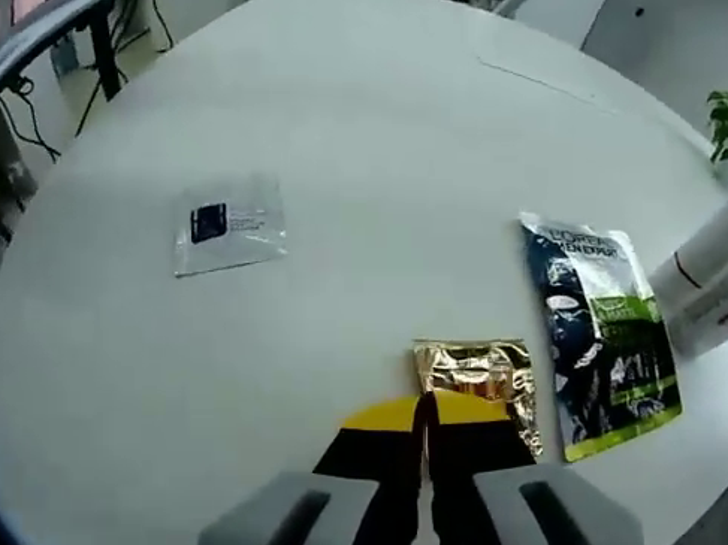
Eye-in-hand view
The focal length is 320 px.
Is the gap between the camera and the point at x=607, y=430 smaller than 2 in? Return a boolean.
False
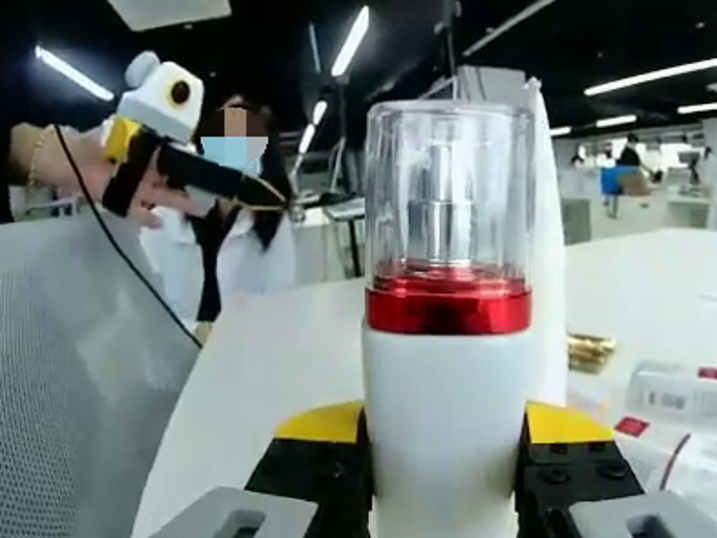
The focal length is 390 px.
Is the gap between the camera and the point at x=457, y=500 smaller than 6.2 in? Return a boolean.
True
